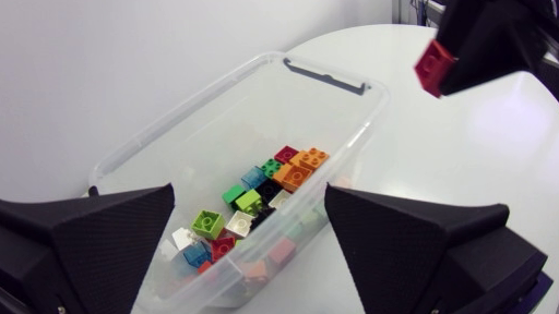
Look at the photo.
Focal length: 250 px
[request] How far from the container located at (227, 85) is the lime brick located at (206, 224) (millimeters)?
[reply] approximately 182 mm
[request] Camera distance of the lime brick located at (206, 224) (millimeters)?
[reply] approximately 309 mm
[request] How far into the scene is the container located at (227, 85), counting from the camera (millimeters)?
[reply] approximately 290 mm
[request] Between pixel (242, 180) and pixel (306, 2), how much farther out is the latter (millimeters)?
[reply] approximately 318 mm
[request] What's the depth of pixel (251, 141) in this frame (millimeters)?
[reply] approximately 354 mm
